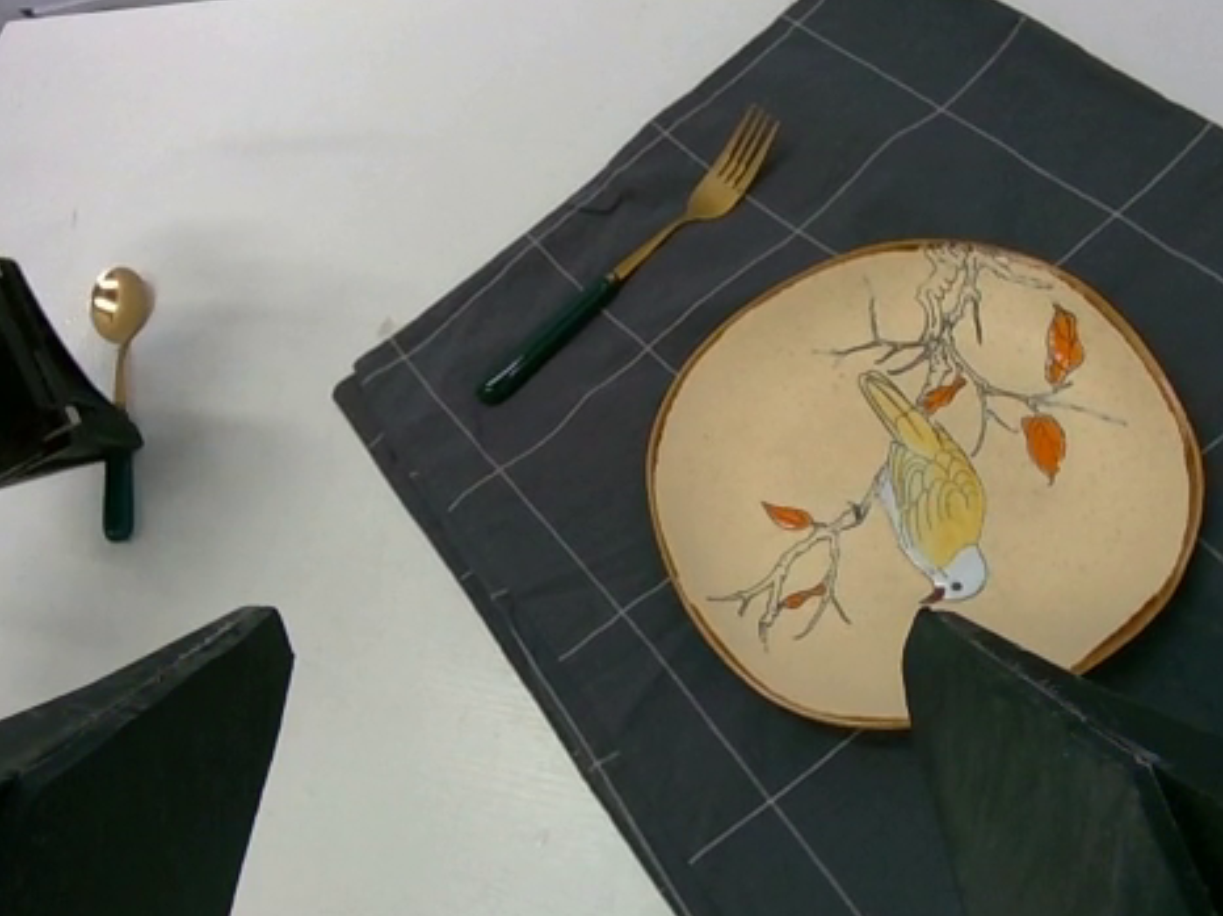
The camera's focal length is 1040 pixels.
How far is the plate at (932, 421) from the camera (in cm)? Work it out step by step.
Real span ≈ 19.3 cm
Edge pixels: (666, 556), (1174, 396)
Span in pixels = √((1174 − 666)² + (556 − 396)²) = 533 px
Depth = focal length × real span / span in pixels = 1040 × 19.3 / 533 = 37.7 cm
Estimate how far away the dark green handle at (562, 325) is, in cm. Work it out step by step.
Real span ≈ 8.5 cm
Edge pixels: (483, 402), (612, 279)
Span in pixels = √((612 − 483)² + (402 − 279)²) = 178 px
Depth = focal length × real span / span in pixels = 1040 × 8.5 / 178 = 49.7 cm
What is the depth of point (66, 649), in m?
0.534
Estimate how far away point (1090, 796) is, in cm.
9.1
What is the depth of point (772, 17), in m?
0.536
